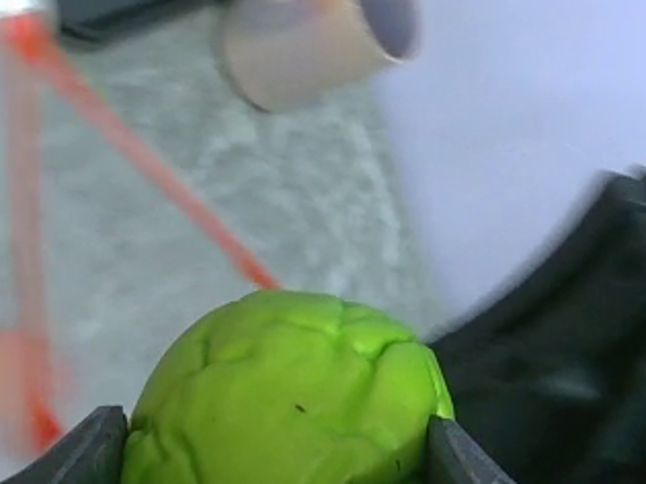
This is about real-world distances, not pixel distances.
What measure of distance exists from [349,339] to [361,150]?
0.565 meters

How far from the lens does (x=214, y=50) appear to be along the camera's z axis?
22.45 inches

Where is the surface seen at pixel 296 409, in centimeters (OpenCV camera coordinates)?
(-0.4, 2.7, 12.7)

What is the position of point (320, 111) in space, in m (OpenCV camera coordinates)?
(-0.002, -0.102, 0.658)

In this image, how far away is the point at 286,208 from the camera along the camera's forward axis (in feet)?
1.965

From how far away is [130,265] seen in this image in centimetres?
47.4

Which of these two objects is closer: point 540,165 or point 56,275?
point 56,275

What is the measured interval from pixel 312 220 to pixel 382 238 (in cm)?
9.5

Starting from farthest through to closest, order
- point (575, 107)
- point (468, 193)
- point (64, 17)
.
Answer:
1. point (468, 193)
2. point (575, 107)
3. point (64, 17)

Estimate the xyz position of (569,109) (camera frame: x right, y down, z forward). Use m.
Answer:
(0.207, -0.109, 0.691)

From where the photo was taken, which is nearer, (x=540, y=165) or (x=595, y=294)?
(x=595, y=294)

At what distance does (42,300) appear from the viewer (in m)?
0.423

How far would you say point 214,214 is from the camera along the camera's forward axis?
0.538m

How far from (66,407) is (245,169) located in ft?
0.724

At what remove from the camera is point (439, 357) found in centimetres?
19.3

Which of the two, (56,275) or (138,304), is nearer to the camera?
(56,275)

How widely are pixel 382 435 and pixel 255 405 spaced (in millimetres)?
21

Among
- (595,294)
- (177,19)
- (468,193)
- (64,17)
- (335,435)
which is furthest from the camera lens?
(468,193)

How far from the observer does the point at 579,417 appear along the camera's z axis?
0.168 metres

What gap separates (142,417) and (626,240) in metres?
0.104

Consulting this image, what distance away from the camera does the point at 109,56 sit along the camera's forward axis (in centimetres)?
49.5

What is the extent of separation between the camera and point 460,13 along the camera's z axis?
2.351 feet
